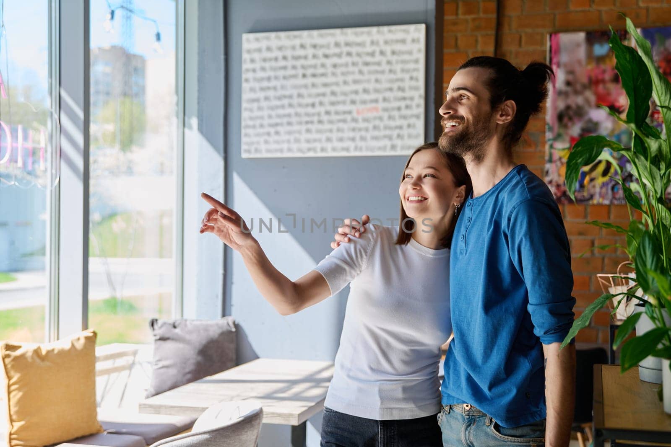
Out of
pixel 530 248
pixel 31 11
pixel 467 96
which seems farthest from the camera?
pixel 31 11

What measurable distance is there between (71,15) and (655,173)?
275 centimetres

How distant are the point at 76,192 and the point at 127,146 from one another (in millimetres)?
577

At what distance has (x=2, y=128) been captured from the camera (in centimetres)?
275

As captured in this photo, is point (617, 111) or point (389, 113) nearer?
point (389, 113)

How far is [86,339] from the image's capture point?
2.80m

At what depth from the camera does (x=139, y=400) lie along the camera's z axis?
352 centimetres

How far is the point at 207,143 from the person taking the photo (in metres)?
3.40

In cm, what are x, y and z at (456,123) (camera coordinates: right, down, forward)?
(30, -25, 159)

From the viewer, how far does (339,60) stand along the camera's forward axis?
10.4ft

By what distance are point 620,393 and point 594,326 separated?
9.93 ft

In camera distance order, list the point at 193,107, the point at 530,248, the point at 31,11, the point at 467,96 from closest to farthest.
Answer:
the point at 530,248
the point at 467,96
the point at 31,11
the point at 193,107

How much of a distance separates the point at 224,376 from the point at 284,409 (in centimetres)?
64

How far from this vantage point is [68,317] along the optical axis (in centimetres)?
305

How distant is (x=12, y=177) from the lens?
9.27 feet

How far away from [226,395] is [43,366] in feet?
2.51

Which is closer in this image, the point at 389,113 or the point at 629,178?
the point at 389,113

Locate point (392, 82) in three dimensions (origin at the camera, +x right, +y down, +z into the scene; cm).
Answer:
(28, -69, 313)

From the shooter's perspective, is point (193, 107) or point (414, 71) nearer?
point (414, 71)

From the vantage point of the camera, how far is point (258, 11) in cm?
331

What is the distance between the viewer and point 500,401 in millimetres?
1405

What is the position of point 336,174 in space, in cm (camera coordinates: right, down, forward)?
(1, -25, 321)

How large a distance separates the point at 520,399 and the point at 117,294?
260 centimetres
